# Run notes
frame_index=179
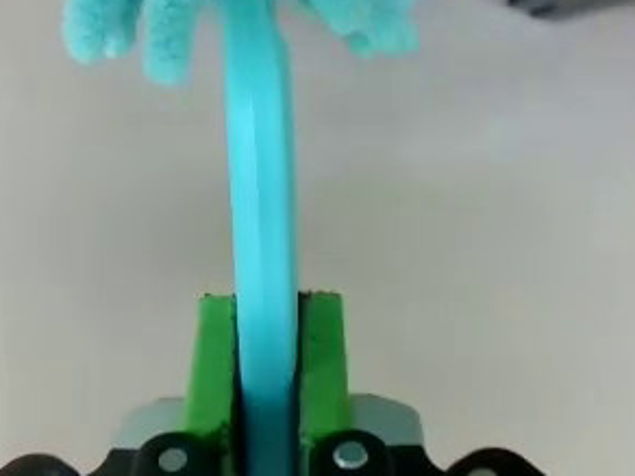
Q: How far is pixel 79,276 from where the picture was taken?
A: 35.7 centimetres
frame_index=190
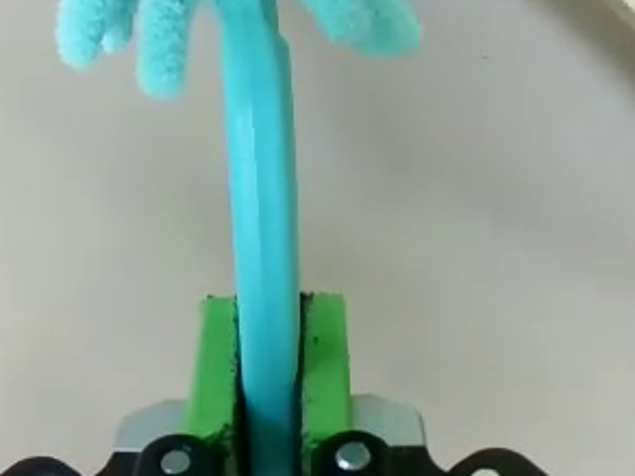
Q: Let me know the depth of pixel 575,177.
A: 33.5 centimetres
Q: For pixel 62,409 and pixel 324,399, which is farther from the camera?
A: pixel 62,409
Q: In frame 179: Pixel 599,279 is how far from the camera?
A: 35.2 centimetres
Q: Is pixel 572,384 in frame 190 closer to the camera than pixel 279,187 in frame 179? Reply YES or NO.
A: NO
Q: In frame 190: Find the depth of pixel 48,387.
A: 38.3 centimetres
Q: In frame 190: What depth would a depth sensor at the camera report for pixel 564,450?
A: 36.7 centimetres
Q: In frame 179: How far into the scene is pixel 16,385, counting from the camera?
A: 36.9 centimetres
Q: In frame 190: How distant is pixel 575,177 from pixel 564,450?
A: 13.5 centimetres
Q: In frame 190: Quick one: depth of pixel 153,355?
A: 37.2 centimetres
